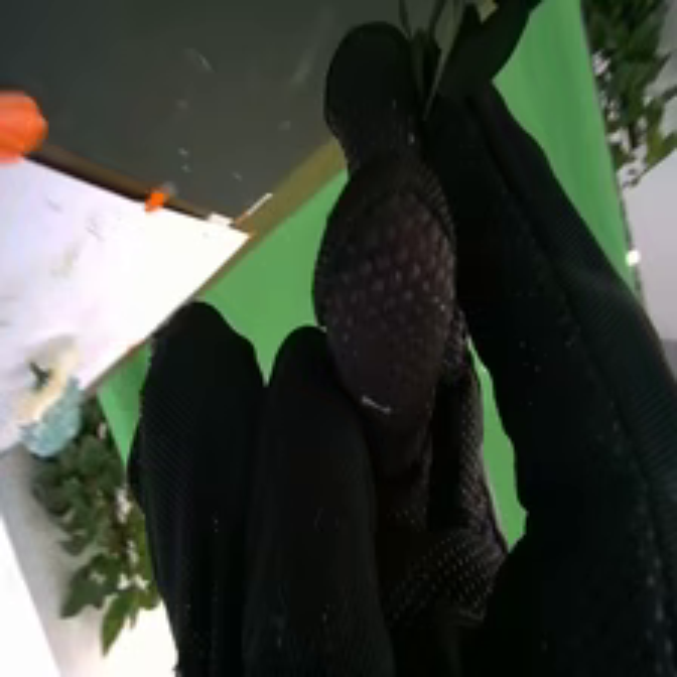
* **the spot at (77,442) depth (from camera):** 2.45 meters
* **depth to the spot at (40,188):** 0.12 meters
* **distance the spot at (1,258) to the spot at (83,536):** 3.06 meters
* **closest to lens, the spot at (146,58) or the spot at (1,258):** the spot at (146,58)
* **the spot at (515,71) observed depth:** 1.16 meters
* **the spot at (228,64) depth estimate:** 0.14 meters
* **estimated depth of the spot at (83,536):** 2.49 meters
* **distance between the spot at (40,188) and the spot at (77,442):** 2.98 meters
